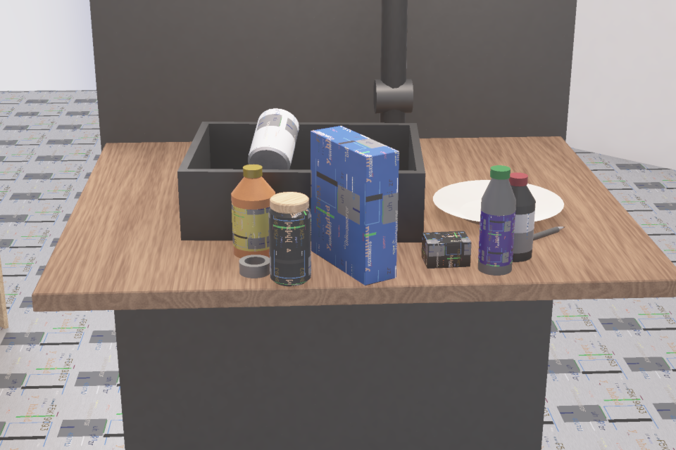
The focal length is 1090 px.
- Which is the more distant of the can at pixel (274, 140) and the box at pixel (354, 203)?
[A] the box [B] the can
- [B] the can
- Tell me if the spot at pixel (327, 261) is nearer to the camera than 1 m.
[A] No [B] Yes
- [A] No
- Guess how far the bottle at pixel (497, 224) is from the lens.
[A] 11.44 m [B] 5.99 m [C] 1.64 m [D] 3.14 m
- [C] 1.64 m
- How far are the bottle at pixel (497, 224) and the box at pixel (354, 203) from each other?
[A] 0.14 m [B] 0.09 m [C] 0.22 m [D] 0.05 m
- [C] 0.22 m
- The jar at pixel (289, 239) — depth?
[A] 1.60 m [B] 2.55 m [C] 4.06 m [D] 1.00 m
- [A] 1.60 m
